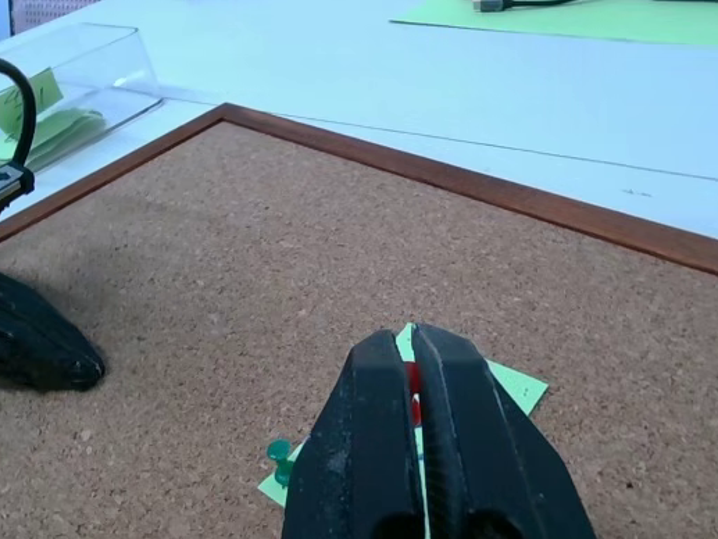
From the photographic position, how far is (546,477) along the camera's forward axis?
2.52 inches

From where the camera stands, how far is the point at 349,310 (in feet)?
0.681

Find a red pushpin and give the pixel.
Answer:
(413,378)

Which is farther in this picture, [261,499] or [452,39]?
[452,39]

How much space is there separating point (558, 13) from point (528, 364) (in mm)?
386

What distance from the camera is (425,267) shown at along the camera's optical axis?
8.67 inches

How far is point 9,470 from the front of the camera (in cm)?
17.2

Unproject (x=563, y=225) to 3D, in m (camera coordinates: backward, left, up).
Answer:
(-0.228, -0.085, 0.018)

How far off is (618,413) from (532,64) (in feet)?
0.972

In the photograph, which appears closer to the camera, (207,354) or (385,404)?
(385,404)

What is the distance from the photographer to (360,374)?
78mm

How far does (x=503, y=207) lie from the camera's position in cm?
24.4

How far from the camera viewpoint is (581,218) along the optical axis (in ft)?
0.745

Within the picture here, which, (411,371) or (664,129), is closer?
(411,371)

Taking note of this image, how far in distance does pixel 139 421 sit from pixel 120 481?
22mm

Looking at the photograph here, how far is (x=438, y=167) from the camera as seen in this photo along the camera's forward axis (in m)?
0.274

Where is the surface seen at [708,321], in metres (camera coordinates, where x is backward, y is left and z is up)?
(-0.178, -0.115, -0.017)

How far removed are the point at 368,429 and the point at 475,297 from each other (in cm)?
14.3

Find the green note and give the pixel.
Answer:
(515, 386)
